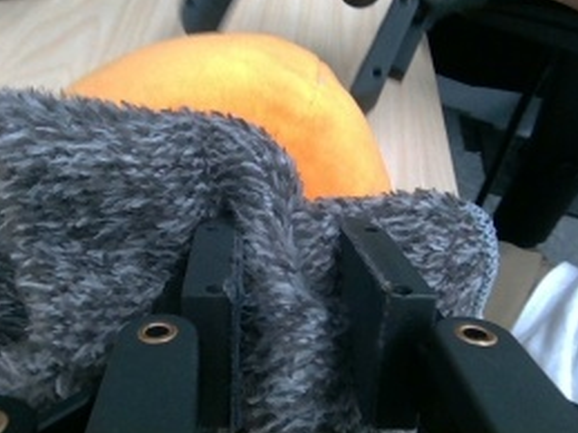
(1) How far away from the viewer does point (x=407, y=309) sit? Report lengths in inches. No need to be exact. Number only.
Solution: 3
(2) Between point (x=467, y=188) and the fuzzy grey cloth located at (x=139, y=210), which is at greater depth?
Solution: point (x=467, y=188)
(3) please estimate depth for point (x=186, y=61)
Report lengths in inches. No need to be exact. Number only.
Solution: 5
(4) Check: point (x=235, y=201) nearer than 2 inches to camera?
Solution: no
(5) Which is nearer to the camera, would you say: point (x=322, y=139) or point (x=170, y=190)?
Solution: point (x=170, y=190)
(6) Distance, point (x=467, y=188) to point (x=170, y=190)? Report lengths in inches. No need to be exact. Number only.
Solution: 53
